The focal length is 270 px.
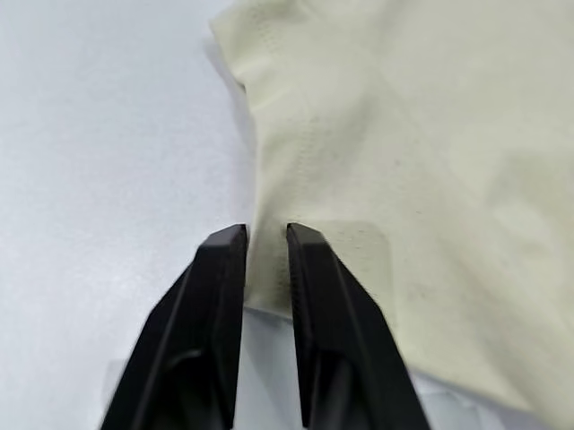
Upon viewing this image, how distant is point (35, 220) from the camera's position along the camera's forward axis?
99 mm

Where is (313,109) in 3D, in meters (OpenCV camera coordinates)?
(0.010, -0.045, 0.103)

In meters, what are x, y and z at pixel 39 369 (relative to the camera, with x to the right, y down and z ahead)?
(-0.081, 0.047, 0.088)

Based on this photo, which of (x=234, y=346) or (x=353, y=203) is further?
(x=353, y=203)

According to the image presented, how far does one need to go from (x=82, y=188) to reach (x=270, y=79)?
0.278 ft

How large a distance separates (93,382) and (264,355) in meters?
0.057

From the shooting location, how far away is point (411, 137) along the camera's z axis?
10.8cm

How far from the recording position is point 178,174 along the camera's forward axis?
0.109m

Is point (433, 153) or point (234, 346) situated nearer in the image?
point (234, 346)

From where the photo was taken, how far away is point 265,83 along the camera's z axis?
0.360ft

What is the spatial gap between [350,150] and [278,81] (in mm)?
41

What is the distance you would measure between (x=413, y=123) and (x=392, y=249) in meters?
0.053

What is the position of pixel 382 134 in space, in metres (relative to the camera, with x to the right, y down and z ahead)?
(0.038, -0.037, 0.107)

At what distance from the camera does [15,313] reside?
0.090 metres

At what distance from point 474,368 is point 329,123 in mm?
97

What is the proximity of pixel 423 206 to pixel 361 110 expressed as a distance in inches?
1.74

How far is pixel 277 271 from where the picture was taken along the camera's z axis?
0.095 meters

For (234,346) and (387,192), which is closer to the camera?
(234,346)

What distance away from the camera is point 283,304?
0.305 ft

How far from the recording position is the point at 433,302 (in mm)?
94

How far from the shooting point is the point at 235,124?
0.375 ft
